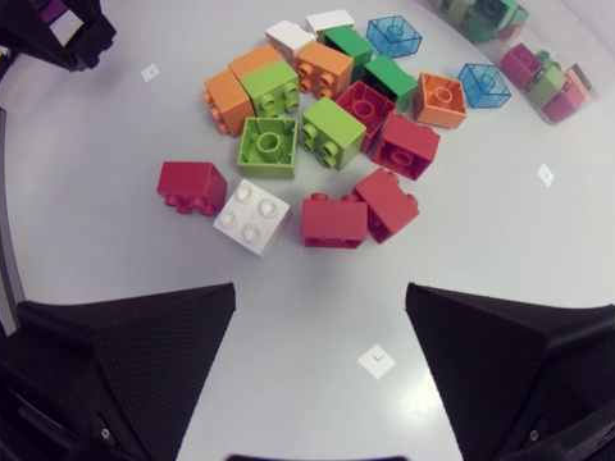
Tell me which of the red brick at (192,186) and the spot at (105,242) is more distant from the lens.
the spot at (105,242)

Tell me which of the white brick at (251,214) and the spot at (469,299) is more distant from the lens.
the white brick at (251,214)

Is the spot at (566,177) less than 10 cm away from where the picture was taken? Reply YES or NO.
NO

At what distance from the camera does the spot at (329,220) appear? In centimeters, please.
14.0 cm

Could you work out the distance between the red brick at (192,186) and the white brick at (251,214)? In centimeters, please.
3.5 cm

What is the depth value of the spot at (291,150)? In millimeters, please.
171 mm

